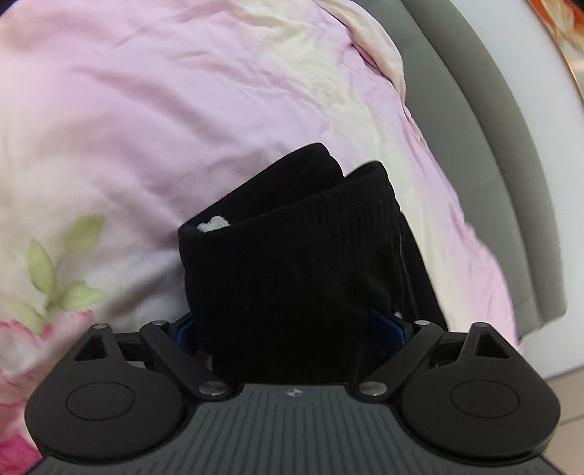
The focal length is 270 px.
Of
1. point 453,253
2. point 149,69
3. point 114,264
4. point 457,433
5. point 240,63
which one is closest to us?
point 457,433

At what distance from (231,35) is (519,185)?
118.8 cm

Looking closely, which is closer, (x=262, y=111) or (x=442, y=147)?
(x=262, y=111)

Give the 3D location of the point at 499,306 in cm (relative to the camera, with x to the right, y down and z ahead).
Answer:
(78.8, 23.6, 80.6)

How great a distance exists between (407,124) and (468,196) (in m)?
0.471

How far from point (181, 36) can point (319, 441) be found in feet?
0.909

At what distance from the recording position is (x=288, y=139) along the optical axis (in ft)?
0.790

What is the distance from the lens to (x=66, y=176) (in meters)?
0.097

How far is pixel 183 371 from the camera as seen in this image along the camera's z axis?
67 millimetres

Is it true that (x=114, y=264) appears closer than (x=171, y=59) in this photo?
Yes

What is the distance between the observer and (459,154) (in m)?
0.863

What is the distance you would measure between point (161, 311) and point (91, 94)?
13.4 centimetres

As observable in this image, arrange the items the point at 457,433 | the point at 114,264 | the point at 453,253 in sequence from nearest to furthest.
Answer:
the point at 457,433, the point at 114,264, the point at 453,253

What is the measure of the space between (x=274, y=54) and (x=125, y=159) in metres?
0.256

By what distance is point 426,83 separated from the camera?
2.606 ft

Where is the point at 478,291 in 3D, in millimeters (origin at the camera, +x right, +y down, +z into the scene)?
(616, 154, 750)

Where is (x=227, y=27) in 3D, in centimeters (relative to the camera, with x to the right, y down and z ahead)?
(-7.2, -23.7, 22.0)

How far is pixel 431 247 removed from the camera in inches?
20.50

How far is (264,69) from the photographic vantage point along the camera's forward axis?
25.0cm

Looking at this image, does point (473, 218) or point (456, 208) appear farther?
point (473, 218)

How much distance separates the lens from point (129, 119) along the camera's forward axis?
0.426 ft

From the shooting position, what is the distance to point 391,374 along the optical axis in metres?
0.067

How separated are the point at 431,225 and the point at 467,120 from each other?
0.607 metres
